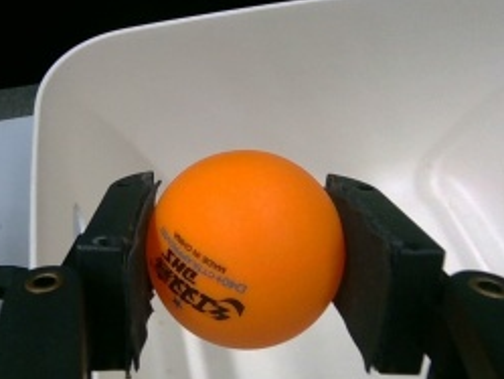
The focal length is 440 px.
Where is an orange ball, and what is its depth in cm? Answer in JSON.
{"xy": [245, 242], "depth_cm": 7.7}
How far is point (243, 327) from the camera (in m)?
0.080
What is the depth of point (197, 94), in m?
0.212
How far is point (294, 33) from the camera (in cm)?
19.8
